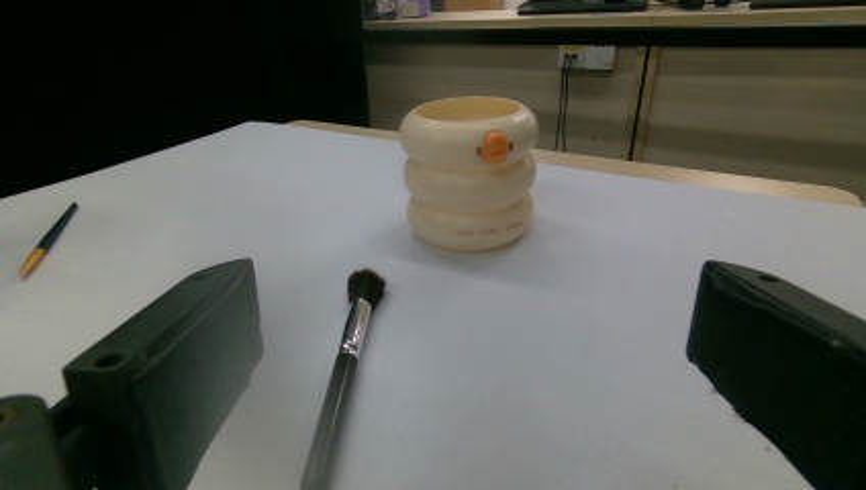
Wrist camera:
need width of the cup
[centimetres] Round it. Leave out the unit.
10
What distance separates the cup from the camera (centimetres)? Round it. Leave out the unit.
31
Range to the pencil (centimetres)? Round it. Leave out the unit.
39
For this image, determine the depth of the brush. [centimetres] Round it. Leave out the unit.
23
